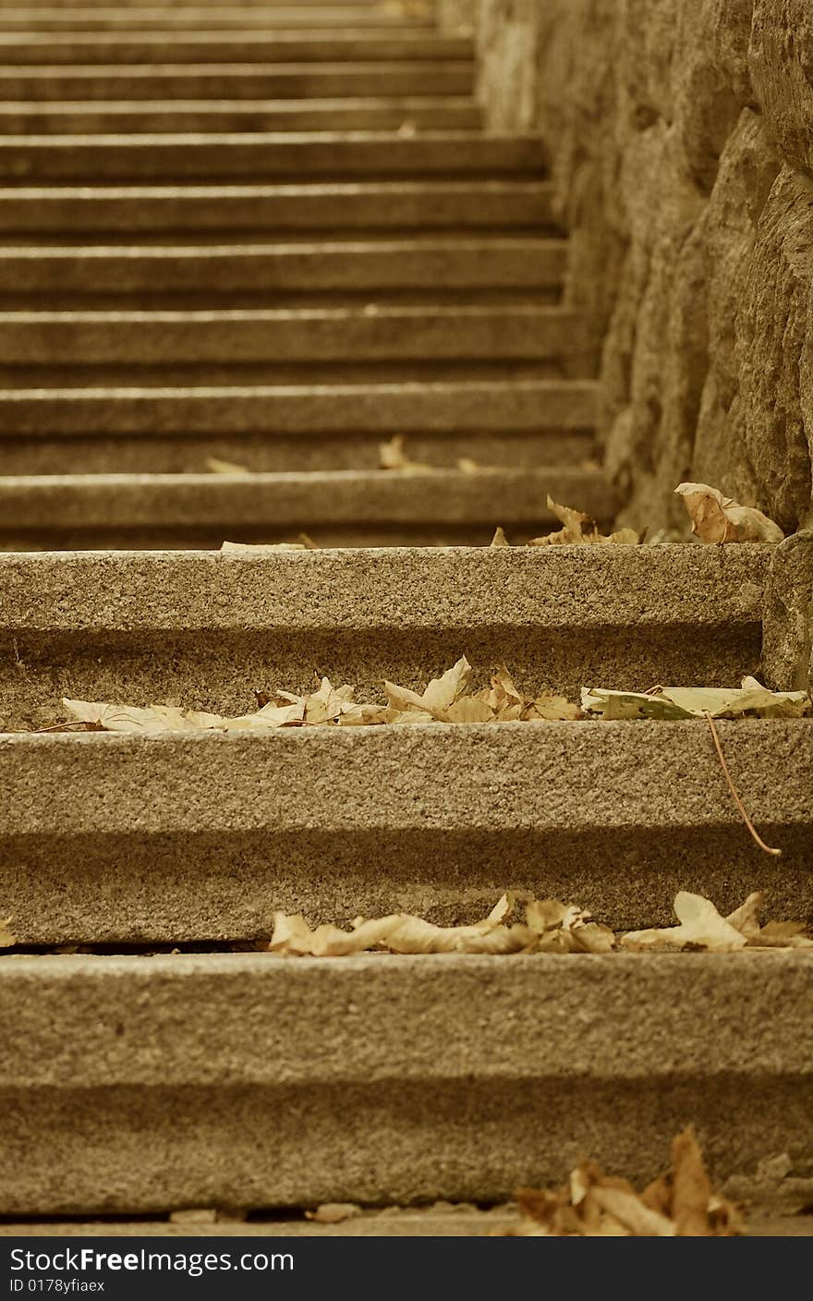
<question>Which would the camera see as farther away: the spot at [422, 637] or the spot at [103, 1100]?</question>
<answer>the spot at [422, 637]</answer>
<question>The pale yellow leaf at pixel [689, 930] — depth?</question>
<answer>~1.15m</answer>
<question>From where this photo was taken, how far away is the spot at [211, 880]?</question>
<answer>~1.22m</answer>
